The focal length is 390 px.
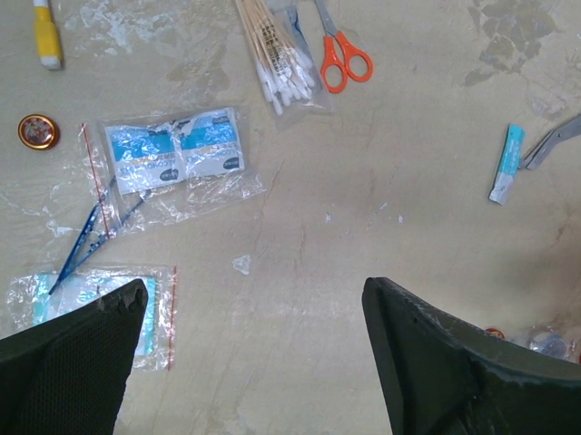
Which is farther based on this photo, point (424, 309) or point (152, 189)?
point (152, 189)

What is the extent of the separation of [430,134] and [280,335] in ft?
0.757

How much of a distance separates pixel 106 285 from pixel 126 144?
11.2 cm

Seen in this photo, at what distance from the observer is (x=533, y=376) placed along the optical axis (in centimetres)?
6.1

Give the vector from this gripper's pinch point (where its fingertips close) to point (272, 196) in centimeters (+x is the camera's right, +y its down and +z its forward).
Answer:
(-0.5, -4.5, 18.6)

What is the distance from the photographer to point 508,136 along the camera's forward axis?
1.248ft

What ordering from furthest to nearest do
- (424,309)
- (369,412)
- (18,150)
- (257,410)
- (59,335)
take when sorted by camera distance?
(369,412) > (257,410) > (18,150) > (424,309) > (59,335)

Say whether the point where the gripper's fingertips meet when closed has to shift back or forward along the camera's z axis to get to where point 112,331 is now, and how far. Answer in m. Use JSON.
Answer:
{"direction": "back", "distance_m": 0.032}

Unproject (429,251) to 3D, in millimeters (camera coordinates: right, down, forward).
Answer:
(133, 33, 376)

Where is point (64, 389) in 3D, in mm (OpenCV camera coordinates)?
(-53, 41, 90)

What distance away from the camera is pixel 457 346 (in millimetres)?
85

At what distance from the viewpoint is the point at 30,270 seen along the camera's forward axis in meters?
0.294

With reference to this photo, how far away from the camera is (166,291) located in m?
0.320

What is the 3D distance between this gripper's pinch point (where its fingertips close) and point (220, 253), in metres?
0.187

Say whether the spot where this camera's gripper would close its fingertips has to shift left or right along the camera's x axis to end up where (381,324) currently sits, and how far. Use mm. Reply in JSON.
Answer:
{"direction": "right", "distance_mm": 43}

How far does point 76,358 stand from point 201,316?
0.241 metres

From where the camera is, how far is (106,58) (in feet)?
0.958

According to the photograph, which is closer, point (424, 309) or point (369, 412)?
point (424, 309)

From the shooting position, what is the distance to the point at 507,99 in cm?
38.0

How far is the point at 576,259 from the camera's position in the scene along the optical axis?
0.421 m

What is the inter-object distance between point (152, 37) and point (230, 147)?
10.2 cm

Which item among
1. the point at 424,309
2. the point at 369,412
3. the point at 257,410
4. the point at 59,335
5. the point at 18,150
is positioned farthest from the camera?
the point at 369,412

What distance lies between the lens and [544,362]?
7.3 cm

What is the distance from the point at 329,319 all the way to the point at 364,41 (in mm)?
249

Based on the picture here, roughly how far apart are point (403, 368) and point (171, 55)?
283 mm

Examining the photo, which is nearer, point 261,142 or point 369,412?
point 261,142

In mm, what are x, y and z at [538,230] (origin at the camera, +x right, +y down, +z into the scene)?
(256, 14, 405)
